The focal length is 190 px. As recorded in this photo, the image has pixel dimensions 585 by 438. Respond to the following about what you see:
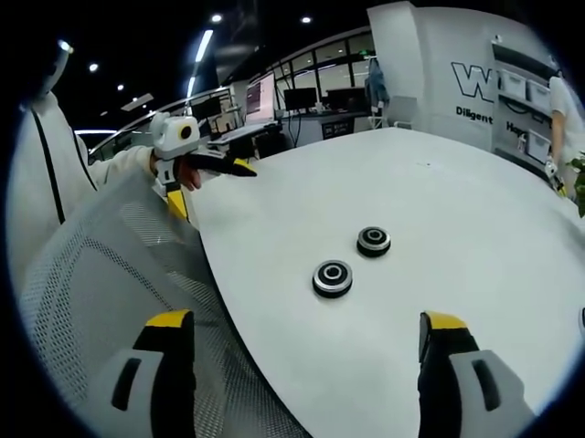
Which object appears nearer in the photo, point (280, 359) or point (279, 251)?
point (280, 359)

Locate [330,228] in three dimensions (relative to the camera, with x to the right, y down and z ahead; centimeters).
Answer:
(4.3, 0.7, 29.0)

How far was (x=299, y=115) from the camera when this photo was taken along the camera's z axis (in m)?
2.322

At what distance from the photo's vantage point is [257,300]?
20.3cm

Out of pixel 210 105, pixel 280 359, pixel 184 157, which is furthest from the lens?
pixel 210 105

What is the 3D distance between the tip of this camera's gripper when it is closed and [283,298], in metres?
0.082

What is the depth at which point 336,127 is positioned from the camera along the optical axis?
211.9 cm

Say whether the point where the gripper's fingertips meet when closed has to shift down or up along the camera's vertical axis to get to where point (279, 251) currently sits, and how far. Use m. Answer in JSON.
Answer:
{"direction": "up", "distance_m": 0.024}

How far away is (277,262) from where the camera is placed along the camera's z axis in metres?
0.249

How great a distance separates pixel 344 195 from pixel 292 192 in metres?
0.111

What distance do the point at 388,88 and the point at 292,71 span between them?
3.155m

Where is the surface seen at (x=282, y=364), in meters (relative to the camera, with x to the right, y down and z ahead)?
(-0.017, 0.126, 0.140)

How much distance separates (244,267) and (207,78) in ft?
18.794

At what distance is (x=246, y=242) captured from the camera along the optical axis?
294mm

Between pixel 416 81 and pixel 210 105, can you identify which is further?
pixel 210 105

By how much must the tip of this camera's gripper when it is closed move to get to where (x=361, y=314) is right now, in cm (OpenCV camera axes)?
(5.5, 2.8, 4.6)

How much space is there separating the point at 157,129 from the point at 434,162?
67.9 centimetres

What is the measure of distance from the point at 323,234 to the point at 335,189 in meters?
0.147

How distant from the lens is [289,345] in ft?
0.512

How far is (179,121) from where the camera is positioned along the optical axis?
0.225 meters

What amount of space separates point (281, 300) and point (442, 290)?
0.606 ft

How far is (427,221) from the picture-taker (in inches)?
10.50

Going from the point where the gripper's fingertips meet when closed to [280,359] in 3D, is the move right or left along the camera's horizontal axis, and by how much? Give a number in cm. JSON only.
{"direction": "left", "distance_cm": 2.4}

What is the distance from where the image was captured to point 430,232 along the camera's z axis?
0.805ft

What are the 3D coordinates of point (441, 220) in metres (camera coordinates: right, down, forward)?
(0.230, -0.006, 0.261)

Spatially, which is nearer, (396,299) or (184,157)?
(396,299)

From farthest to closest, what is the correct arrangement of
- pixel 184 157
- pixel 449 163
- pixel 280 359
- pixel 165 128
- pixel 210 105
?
1. pixel 210 105
2. pixel 449 163
3. pixel 184 157
4. pixel 165 128
5. pixel 280 359
